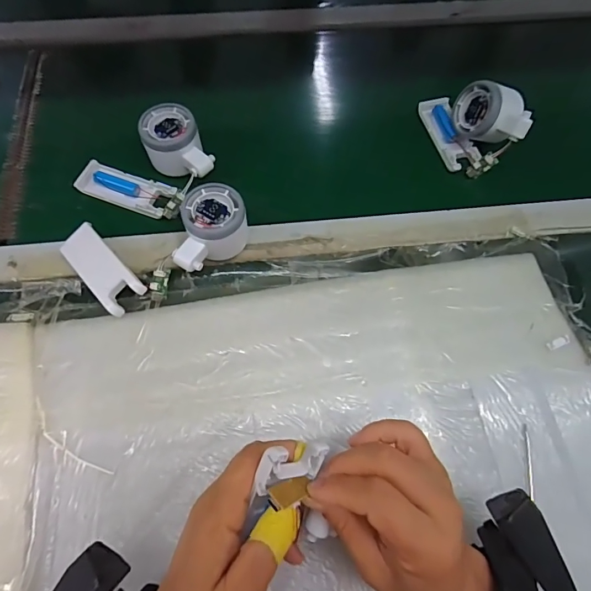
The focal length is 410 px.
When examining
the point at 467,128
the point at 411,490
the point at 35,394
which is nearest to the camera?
the point at 411,490

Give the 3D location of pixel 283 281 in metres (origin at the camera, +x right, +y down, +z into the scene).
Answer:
(-0.012, -0.014, 0.407)

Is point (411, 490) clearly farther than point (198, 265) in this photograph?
No

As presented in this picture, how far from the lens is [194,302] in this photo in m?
0.396

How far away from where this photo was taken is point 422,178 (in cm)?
118.4

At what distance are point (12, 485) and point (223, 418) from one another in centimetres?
17.1

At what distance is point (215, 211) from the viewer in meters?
0.381

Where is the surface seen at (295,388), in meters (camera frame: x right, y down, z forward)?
(0.000, 0.084, 0.368)

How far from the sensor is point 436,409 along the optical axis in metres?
0.360

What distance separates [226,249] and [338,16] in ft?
1.336

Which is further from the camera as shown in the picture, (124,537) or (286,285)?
(286,285)

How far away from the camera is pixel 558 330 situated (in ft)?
1.278

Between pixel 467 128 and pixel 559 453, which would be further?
pixel 467 128

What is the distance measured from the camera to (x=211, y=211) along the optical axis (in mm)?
380

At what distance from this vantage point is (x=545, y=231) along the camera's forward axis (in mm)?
439

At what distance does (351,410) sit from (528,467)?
0.153 m

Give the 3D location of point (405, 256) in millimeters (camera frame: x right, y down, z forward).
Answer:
(113, -40, 417)

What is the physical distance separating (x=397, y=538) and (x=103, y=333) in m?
0.299

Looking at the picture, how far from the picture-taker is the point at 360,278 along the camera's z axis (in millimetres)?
399

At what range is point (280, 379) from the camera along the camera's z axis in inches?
14.62

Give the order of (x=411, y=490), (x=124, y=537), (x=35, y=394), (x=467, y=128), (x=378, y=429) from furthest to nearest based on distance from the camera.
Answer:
(x=467, y=128) > (x=35, y=394) > (x=124, y=537) > (x=378, y=429) > (x=411, y=490)

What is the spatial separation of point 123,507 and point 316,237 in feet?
0.984

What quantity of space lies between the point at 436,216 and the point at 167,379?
1.071 ft
